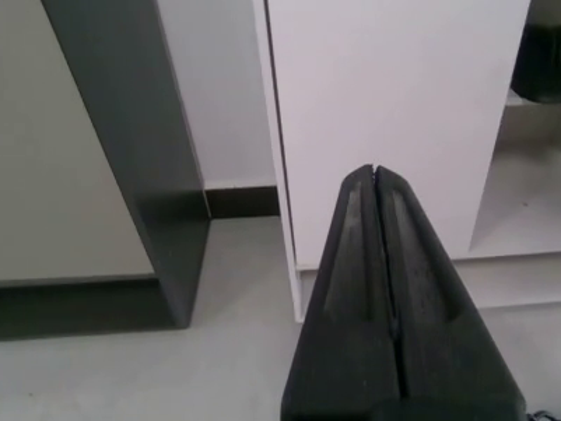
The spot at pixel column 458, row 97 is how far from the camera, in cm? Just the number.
42.3

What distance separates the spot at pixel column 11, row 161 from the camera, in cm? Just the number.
48.8

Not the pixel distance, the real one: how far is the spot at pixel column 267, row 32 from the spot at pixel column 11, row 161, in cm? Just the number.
29.1

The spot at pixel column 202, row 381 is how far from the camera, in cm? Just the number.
62.7

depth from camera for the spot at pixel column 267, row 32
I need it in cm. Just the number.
39.3

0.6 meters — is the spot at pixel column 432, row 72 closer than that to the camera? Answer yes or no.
yes

